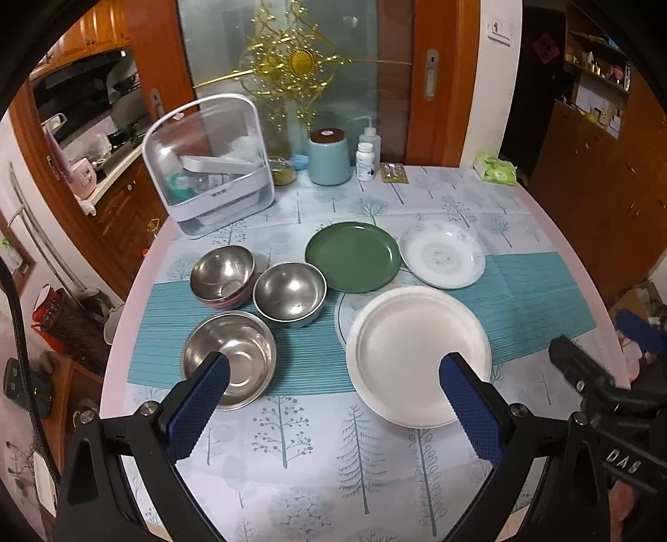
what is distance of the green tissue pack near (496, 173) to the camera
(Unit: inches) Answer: Roughly 24.9in
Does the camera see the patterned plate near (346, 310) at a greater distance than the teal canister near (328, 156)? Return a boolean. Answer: False
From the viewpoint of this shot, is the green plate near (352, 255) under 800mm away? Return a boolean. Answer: True
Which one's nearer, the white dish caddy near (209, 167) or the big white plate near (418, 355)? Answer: The big white plate
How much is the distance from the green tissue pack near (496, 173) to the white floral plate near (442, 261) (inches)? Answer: Roughly 18.2in
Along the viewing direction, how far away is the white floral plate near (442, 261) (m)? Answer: Roughly 0.463m
